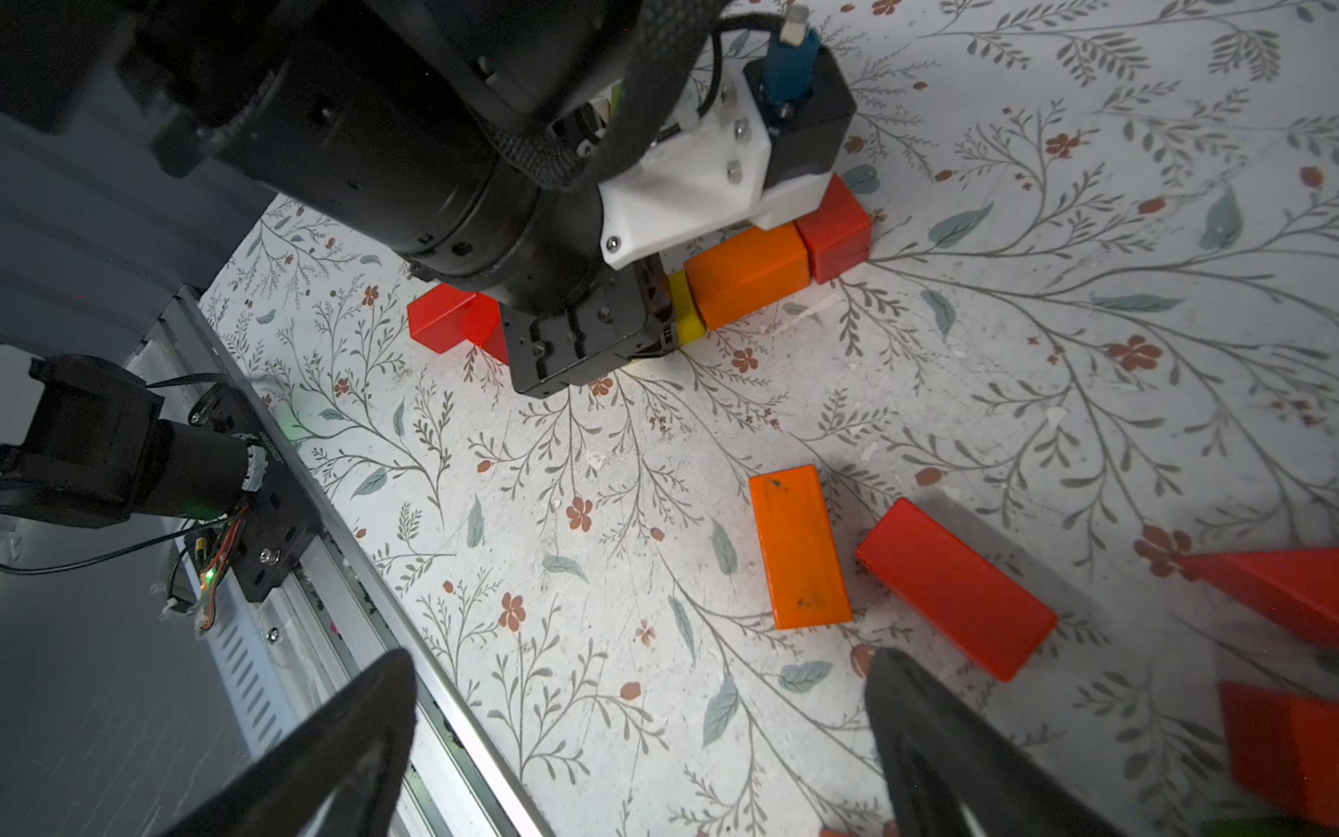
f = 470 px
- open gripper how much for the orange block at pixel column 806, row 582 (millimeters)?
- 29 millimeters
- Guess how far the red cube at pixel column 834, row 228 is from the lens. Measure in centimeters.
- 23.1 centimeters
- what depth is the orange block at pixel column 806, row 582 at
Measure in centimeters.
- 18.9 centimeters
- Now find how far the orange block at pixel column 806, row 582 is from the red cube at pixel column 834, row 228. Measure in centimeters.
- 15.7 centimeters
